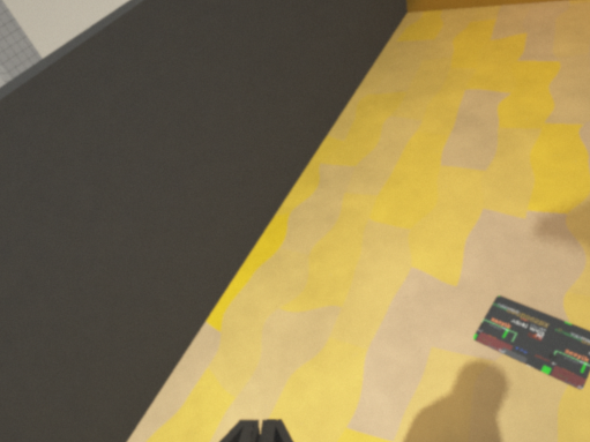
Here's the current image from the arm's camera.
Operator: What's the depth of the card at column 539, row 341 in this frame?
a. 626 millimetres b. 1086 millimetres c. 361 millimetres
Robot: c. 361 millimetres
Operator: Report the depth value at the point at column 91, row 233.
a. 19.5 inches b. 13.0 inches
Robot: b. 13.0 inches
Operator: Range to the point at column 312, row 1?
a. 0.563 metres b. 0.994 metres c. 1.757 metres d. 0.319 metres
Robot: a. 0.563 metres
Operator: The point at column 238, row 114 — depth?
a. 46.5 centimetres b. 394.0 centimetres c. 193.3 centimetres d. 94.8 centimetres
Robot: a. 46.5 centimetres
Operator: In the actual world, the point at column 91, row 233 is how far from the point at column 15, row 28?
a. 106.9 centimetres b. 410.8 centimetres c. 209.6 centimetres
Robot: c. 209.6 centimetres
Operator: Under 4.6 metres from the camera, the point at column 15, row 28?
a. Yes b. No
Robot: a. Yes
